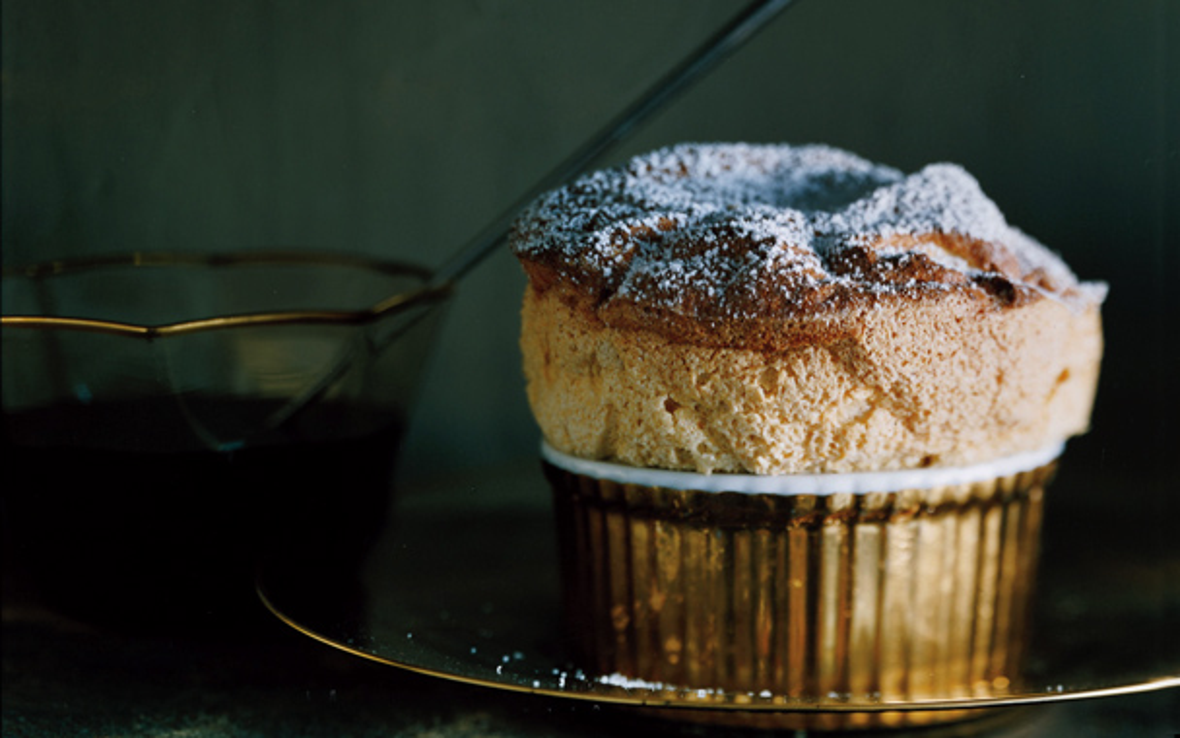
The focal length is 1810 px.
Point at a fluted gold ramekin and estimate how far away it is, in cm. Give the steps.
Position in the image: (804, 579)
Endpoints: (563, 571), (1029, 587)
Apparent span = sqrt((1029 - 563)^2 + (587 - 571)^2) = 466 px
Physical span ≈ 8.0 cm
Distance = focal length * physical span / apparent span = 1810 * 8.0 / 466 = 31.1 cm
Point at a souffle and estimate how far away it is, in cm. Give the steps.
Position in the image: (796, 418)
Endpoints: (627, 167), (988, 692)
Apparent span = sqrt((988 - 627)^2 + (692 - 167)^2) = 637 px
Physical span ≈ 10.9 cm
Distance = focal length * physical span / apparent span = 1810 * 10.9 / 637 = 31.0 cm
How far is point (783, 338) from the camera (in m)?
0.29
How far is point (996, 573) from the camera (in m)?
0.32
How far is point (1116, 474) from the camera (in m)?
0.46
